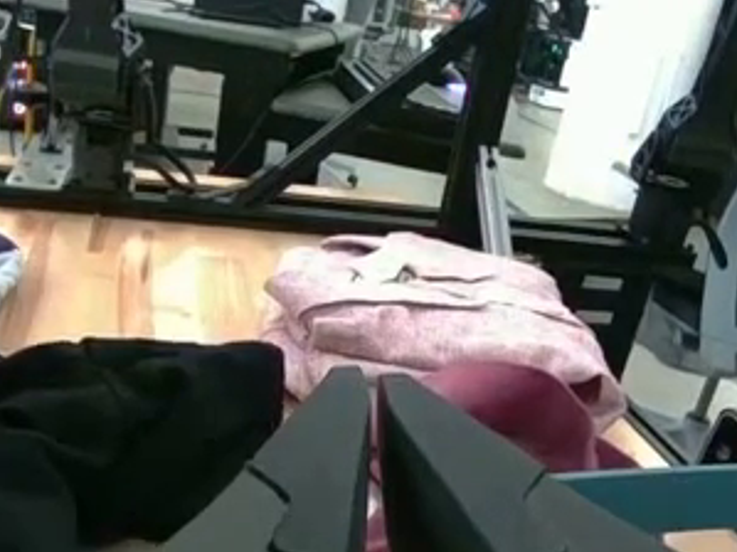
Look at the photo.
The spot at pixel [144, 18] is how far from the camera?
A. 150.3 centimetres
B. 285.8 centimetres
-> A
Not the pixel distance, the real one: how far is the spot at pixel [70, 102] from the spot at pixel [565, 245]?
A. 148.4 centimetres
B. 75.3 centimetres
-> B
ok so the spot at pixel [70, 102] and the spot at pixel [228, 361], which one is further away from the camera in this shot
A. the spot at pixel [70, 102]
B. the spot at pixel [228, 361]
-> A
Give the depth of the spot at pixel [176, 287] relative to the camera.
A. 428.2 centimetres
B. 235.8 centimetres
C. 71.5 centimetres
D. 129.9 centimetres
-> C
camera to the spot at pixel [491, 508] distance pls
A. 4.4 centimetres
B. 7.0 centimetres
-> B
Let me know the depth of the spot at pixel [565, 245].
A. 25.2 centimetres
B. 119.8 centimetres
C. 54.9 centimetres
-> B
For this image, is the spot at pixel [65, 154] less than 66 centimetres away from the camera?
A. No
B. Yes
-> A
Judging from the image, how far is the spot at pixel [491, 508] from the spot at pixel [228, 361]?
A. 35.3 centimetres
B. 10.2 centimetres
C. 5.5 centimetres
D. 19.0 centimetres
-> A
